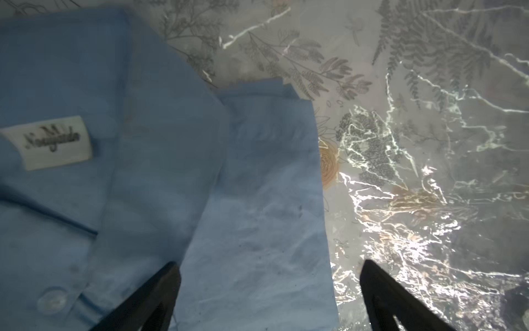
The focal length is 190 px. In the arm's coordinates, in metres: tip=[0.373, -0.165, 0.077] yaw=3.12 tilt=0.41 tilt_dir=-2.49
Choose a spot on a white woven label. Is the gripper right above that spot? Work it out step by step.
White woven label: at (54, 141)
Going straight down, the gripper lands at: (245, 220)
Error right in the picture ≈ -0.101 m
Error up in the picture ≈ 0.060 m
Picture right, in the arm's axes = (cos(yaw), sin(yaw)) = (cos(3.12), sin(3.12)) = (-1.000, 0.022)
Picture up, in the arm's axes = (-sin(yaw), cos(yaw)) = (-0.022, -1.000)
Move = error right × picture right + error up × picture up = -0.101 × (-1.000, 0.022) + 0.060 × (-0.022, -1.000) = (0.100, -0.062) m
Goal = tip + move = (0.373, -0.165) + (0.100, -0.062) = (0.473, -0.227) m
Length of the move = √(0.100² + (-0.062)²) = 0.118 m
Lined up (within 0.02 m)? 0.118 ≥ 0.02, so no
